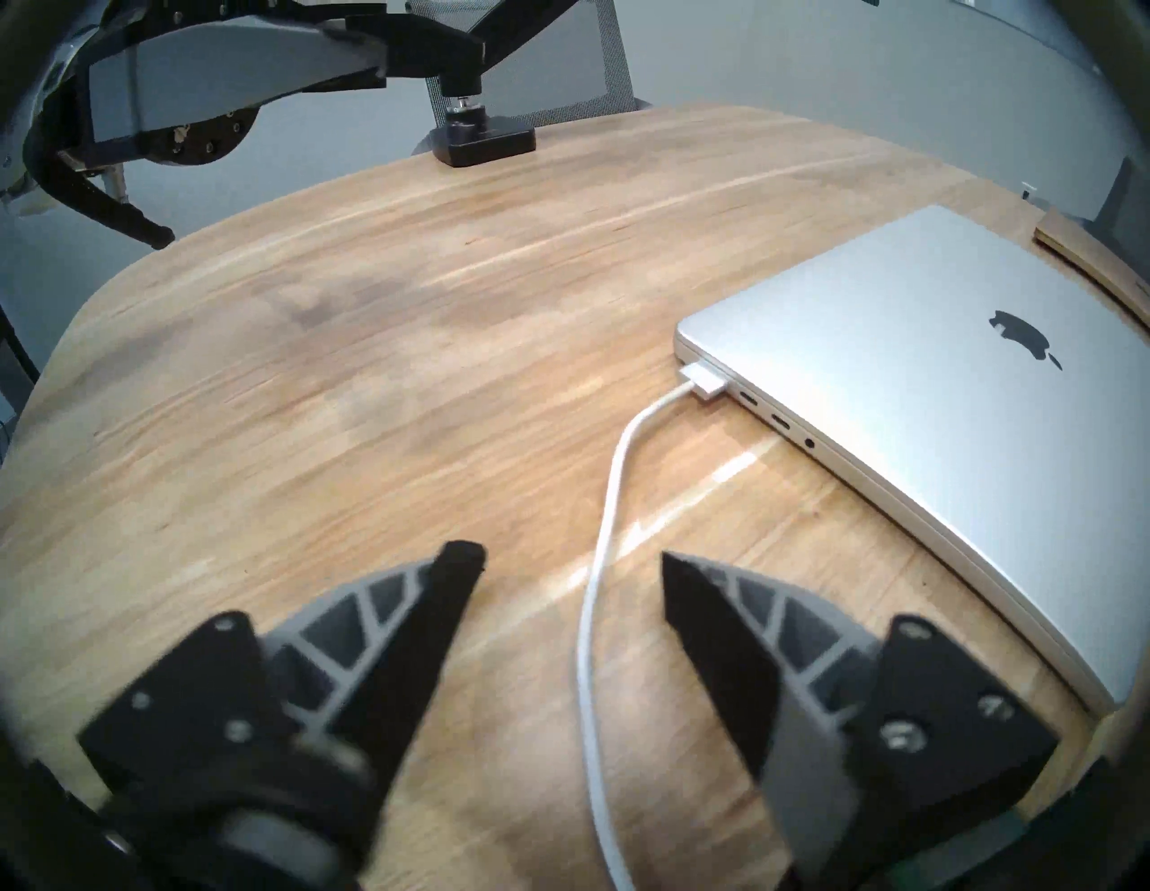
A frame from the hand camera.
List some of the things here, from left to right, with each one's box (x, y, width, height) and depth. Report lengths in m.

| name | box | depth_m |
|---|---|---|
| gray mesh chair | [408, 0, 239, 126] | 0.825 |
| white charging cable | [576, 361, 152, 530] | 0.169 |

